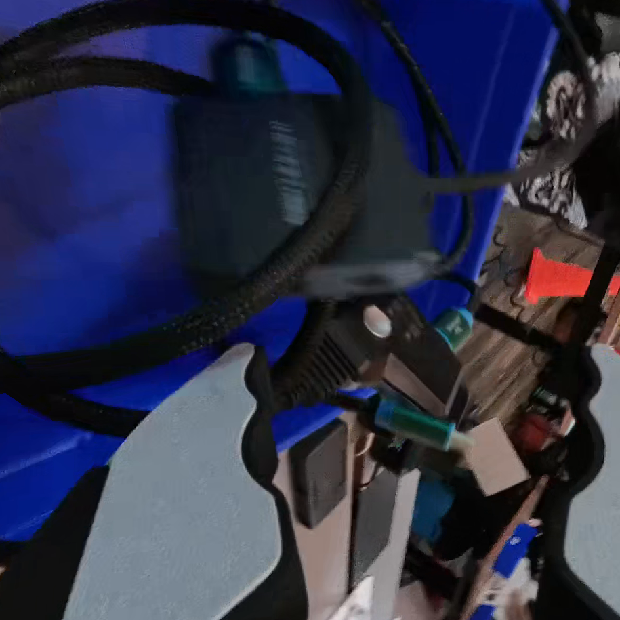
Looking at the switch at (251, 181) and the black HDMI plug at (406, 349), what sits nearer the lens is the switch.
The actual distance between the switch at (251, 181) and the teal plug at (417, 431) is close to 11.2 centimeters.
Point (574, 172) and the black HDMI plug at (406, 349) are 127.7 centimeters apart.
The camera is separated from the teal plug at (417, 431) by 20.6 centimeters.
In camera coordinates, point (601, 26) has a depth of 182.6 centimeters.
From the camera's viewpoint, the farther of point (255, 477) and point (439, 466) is point (439, 466).
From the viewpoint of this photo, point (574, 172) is 126.4 centimeters away.
